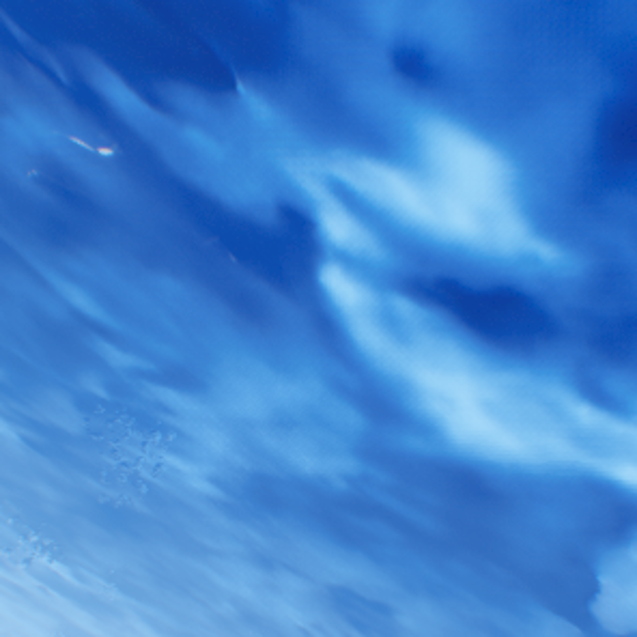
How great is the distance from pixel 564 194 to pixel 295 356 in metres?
4.53

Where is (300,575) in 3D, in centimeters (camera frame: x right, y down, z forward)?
(-42, 604, 1528)

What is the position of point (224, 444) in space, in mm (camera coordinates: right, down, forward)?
(-1813, 2462, 12951)

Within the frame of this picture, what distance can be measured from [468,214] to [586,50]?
1882 mm

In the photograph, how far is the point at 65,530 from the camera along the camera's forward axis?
779 inches

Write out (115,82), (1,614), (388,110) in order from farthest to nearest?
(1,614)
(115,82)
(388,110)

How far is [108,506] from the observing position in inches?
678

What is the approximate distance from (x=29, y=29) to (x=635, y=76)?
21.9 ft

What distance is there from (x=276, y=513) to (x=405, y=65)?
30.5 ft

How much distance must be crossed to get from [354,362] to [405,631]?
8268 millimetres

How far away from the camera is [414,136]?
7718 millimetres

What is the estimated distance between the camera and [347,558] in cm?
1386

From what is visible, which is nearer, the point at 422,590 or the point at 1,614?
the point at 422,590

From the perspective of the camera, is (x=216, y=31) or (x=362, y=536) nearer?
(x=216, y=31)

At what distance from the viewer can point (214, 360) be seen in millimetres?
11431

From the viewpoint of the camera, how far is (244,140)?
858cm

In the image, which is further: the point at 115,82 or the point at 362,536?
the point at 362,536

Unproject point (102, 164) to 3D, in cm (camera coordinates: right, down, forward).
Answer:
(-293, -196, 973)

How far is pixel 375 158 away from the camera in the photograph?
8.04 meters

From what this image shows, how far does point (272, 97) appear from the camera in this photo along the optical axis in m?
8.11

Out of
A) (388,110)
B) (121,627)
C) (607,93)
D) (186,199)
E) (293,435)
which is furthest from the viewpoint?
(121,627)

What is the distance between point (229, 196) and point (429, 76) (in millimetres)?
2979

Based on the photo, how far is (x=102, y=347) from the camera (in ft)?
41.1
